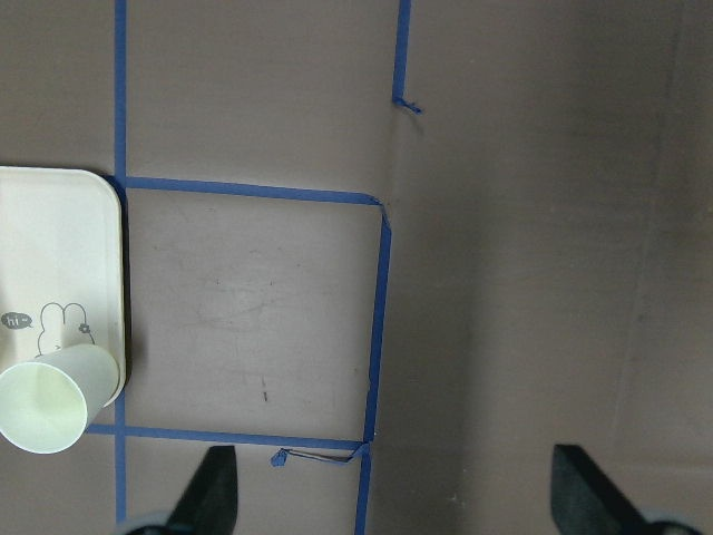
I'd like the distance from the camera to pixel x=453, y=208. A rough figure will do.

47cm

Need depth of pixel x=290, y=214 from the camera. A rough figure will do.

47cm

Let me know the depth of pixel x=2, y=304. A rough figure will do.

48cm

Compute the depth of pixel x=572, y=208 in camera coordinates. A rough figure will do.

47cm

